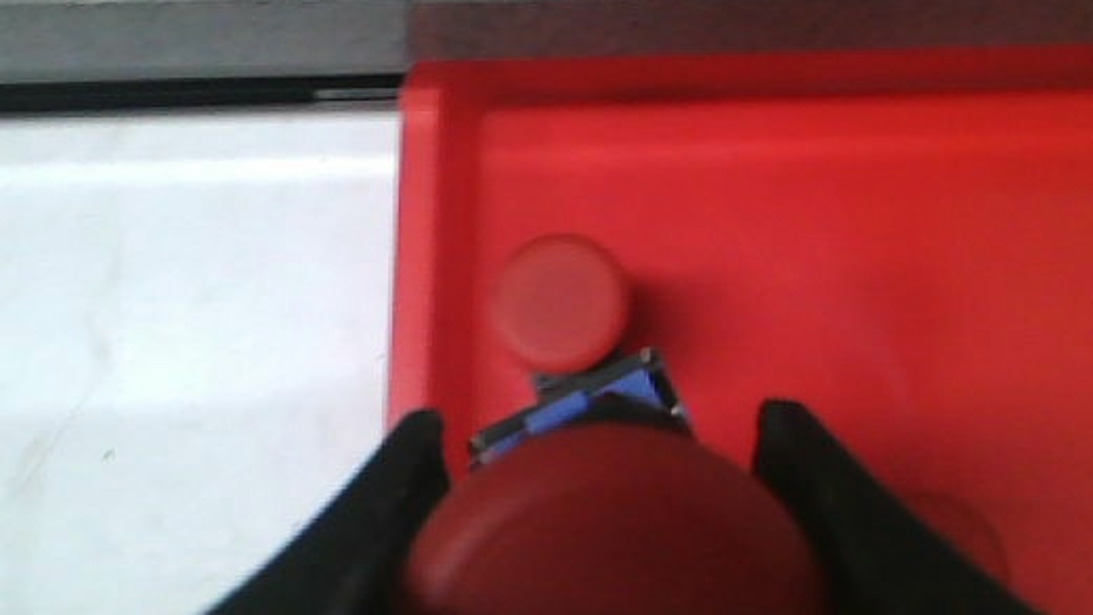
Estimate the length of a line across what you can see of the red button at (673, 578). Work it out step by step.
True size ~ 3.3 cm
Endpoints: (403, 578), (821, 578)
Size in pixels = 821 - 403 = 418 px
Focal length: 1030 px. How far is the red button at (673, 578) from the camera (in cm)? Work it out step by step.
Depth = focal length * true size / size in pixels = 1030 * 3.3 / 418 = 8.1 cm
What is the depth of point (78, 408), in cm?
34.1
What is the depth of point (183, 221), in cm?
36.5
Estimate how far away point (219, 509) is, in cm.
33.0
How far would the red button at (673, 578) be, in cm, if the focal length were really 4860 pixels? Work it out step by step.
Depth = focal length * true size / size in pixels = 4860 * 3.3 / 418 = 38.4 cm
